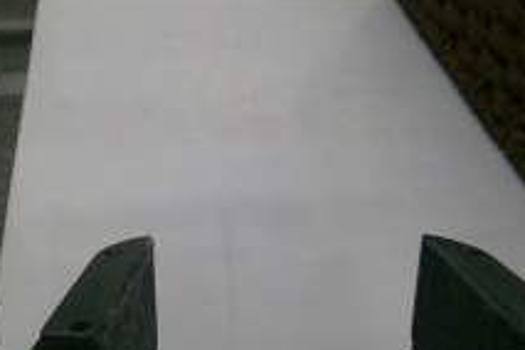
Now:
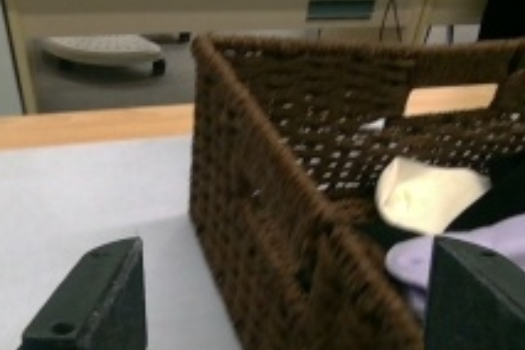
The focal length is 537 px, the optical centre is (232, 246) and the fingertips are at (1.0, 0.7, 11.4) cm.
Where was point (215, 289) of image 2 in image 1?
[434, 60]
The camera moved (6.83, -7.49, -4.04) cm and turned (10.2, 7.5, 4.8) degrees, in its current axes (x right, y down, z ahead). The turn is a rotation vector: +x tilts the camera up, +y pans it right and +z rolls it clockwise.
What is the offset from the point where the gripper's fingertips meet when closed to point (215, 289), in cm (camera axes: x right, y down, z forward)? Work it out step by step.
In image 1: (434, 60)
Lens distortion: small
Without the rotation = (434, 60) rotated by (-10.2, -7.5, -4.8) degrees = (339, 155)
Shift in y = 155 - 289 = -134 px
Pixels from centre = 155 - 246 = -91 px
Depth = (focal length * move down - pixels from centre * move ahead) / shift = (537 * (-7.49) - (-91) * (-4.04)) / (-134) = (-4022.13 - 367.64) / (-134) = -4389.77 / (-134) = 32.8 cm
Right of the camera = (x - centre x) * depth / focal length = (215 - 232) * 32.8 / 537 = -1.0 cm
Down from the camera = (y - centre y) * depth / focal length = (289 - 246) * 32.8 / 537 = 2.6 cm
Offset = (right, down, depth) - fingertips = (-1.0, 2.6, 32.8) - (1.0, 0.7, 11.4) = (-2.0, 1.9, 21.4) cm
If I closed now, would that point be between the fingertips? no
